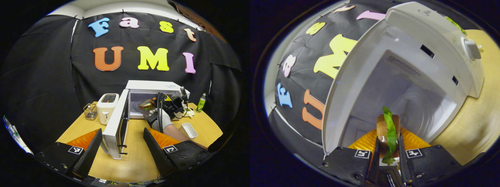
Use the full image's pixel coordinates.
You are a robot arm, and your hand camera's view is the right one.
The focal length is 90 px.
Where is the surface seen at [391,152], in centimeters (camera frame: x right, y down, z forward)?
(1.8, 8.7, 8.2)

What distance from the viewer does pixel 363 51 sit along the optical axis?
0.081m

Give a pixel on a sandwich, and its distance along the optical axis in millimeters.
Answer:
[387,127], 102 millimeters

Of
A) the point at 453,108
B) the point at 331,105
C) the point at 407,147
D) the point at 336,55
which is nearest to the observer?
the point at 407,147

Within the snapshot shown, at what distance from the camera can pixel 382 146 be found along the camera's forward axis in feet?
0.298

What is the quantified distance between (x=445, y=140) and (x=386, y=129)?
0.160m

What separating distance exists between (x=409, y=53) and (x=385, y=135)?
4.84 inches

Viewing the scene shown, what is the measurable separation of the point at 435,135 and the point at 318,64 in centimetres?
74.4

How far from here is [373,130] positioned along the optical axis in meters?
0.121

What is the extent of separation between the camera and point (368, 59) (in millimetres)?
85

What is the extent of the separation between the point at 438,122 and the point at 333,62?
626 mm

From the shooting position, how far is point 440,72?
9.4 cm

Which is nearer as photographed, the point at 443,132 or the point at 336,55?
the point at 443,132

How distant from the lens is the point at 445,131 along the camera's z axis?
12.6 cm

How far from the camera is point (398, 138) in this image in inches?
3.68

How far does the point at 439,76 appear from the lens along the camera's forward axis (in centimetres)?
9.6

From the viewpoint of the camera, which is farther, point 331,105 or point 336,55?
point 336,55

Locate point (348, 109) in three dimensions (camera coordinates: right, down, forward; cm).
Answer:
(-3.5, 2.4, 10.2)
